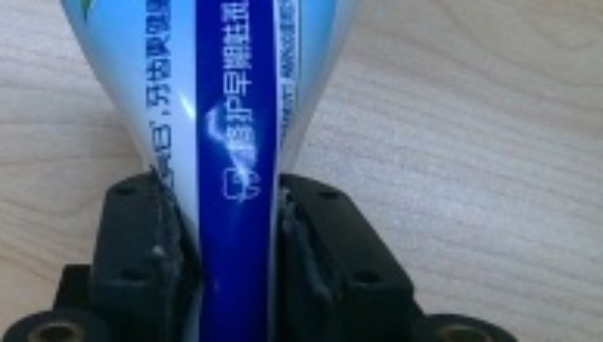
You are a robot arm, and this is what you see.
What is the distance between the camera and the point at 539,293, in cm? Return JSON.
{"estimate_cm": 16.1}

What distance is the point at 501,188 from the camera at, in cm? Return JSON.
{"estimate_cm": 16.6}

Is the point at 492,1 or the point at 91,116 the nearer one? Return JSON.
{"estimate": "point at 91,116"}

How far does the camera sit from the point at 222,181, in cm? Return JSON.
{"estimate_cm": 8.8}

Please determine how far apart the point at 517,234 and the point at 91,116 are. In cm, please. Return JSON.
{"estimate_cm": 10.0}

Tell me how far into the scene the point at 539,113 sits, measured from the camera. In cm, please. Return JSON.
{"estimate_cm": 17.2}

